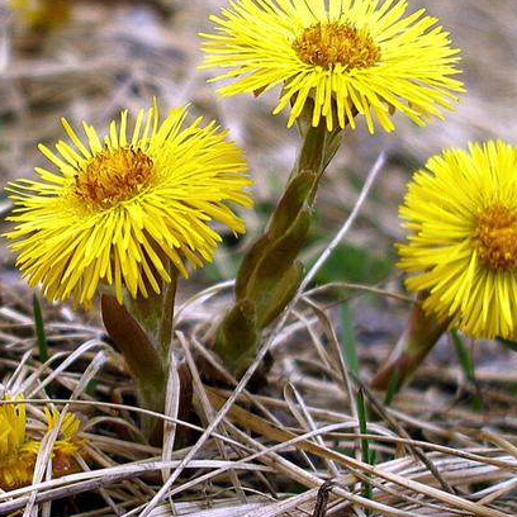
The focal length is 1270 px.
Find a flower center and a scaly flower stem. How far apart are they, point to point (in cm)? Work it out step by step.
Flower center: at (336, 47), depth: about 14.3 cm
Scaly flower stem: at (275, 255), depth: about 15.2 cm
Difference in the image plane: about 2.4 cm
Depth difference = 15.2 - 14.3 = 0.9 cm
Distance = sqrt(difference in the image plane^2 + depth difference^2) = sqrt(2.4^2 + 0.9^2) = 2.6 cm
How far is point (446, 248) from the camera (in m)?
0.15
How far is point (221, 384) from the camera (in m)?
0.17
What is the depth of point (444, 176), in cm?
15.2
